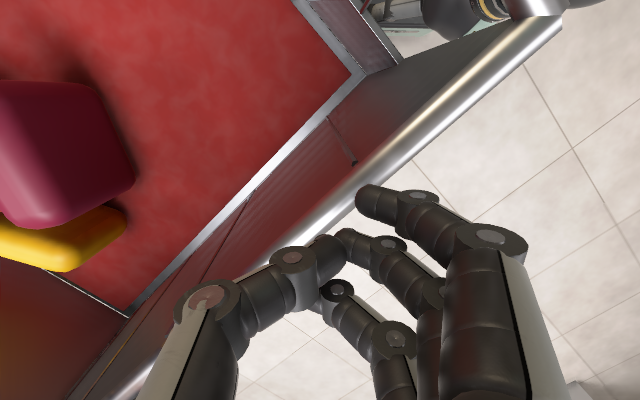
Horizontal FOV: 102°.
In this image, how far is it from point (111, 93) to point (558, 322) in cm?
196.2

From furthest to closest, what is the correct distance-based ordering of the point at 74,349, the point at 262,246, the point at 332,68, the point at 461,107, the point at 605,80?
the point at 605,80 → the point at 74,349 → the point at 332,68 → the point at 262,246 → the point at 461,107

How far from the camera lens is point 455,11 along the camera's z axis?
0.268m

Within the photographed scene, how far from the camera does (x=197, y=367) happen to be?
0.211 feet

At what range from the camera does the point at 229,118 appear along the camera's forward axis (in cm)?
53.5

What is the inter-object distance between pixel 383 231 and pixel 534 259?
700 millimetres

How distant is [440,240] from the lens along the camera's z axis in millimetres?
82

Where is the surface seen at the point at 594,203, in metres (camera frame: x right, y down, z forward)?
(1.106, 0.014, 1.044)

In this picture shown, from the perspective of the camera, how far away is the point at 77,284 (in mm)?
684

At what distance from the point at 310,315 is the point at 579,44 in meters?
1.421

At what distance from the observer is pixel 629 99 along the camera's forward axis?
0.894m

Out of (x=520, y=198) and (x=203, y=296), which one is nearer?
(x=203, y=296)

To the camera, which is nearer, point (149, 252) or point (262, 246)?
point (262, 246)

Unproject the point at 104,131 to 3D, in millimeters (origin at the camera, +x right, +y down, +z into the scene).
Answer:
(-412, -131, 495)

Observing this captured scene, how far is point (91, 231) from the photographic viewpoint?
1.689ft

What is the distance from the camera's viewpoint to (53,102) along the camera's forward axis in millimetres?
407

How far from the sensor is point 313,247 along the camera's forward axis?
11.3 cm

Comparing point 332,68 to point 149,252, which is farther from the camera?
point 149,252

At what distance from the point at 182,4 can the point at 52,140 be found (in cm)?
31.1

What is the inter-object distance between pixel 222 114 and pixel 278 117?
11.4cm

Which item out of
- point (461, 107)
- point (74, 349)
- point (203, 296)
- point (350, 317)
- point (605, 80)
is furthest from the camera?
point (605, 80)

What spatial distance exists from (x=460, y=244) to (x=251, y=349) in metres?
1.494

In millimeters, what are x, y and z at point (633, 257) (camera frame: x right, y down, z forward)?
(1393, 256, 1151)
